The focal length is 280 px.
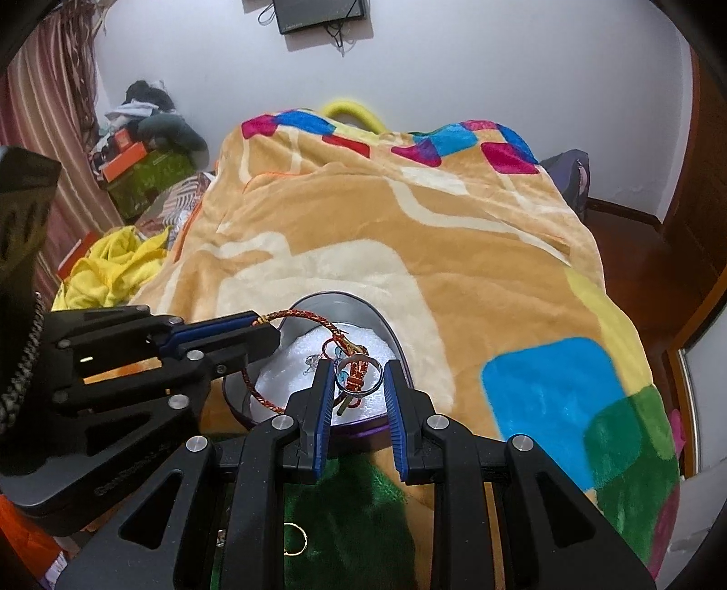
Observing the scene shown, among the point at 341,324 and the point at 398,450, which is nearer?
the point at 398,450

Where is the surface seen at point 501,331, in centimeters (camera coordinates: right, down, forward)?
(9.7, 2.0, 16.6)

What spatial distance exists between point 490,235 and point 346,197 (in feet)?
0.482

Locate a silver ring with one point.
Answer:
(359, 377)

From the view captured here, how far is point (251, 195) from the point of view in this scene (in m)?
0.451

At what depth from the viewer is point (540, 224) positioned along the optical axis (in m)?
0.357

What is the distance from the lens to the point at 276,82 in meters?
1.064

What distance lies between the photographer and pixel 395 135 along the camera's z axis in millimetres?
661

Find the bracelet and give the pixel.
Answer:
(300, 316)

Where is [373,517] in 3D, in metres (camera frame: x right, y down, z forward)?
(0.009, 0.100, 0.101)

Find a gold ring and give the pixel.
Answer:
(296,538)

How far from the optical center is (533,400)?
12.9 centimetres

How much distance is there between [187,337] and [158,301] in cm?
17.3

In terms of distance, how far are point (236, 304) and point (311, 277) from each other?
0.069 m

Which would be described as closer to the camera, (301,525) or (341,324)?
(301,525)

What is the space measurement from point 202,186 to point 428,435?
42.91 inches

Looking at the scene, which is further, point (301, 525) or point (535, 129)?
point (535, 129)

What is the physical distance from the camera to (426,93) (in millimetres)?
1008

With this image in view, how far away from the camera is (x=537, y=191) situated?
0.421 m

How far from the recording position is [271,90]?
1.098 meters
